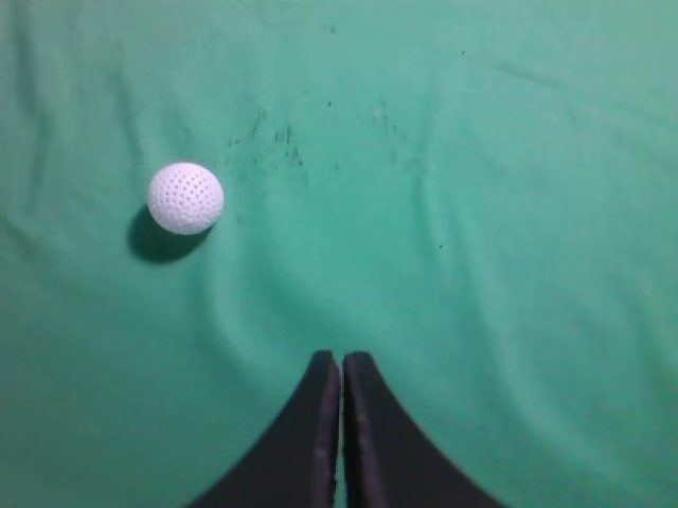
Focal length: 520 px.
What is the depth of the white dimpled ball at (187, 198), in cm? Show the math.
True size ≈ 4.0 cm
Edges: (148, 198), (224, 198)
Size in the image = 224 - 148 = 76 px
Depth = focal length × true size / size in the image = 520 × 4.0 / 76 = 27.4 cm
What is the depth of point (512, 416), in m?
0.28
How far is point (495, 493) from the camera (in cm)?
27.4
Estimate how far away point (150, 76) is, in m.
0.34
